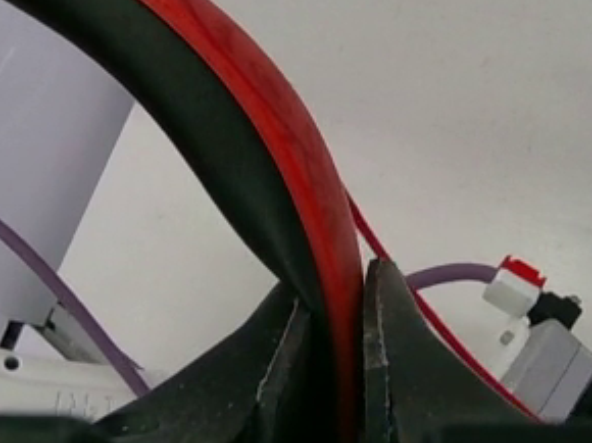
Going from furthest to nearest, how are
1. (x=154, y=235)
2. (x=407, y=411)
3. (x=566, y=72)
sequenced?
(x=154, y=235) > (x=566, y=72) > (x=407, y=411)

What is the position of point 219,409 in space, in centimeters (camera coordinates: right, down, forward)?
(-0.8, 1.9, 8.4)

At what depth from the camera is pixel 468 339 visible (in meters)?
0.53

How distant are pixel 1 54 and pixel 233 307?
414mm

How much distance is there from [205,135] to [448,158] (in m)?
0.49

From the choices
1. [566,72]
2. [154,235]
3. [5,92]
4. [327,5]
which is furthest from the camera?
[5,92]

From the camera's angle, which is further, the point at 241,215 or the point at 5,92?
the point at 5,92

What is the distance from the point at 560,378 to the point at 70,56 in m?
0.78

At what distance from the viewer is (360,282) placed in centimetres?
12.3

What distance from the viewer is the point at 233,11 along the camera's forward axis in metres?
0.87

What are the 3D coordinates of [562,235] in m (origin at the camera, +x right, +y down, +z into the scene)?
(0.171, 0.009, 0.500)

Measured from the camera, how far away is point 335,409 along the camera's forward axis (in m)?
0.12

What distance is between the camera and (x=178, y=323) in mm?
764

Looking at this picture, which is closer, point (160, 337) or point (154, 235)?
point (160, 337)

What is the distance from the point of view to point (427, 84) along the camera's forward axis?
62.8 cm

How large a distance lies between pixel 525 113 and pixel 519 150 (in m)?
0.03

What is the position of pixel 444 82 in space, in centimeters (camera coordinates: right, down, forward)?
(11.6, -10.9, 61.6)

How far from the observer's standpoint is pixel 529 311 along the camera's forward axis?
1.003 ft

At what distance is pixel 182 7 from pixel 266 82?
15mm

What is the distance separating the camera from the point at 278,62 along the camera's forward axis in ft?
2.57

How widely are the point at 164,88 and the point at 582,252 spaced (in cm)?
42.4

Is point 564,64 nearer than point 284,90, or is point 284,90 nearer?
point 284,90

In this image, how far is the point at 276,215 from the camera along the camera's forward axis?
113 millimetres
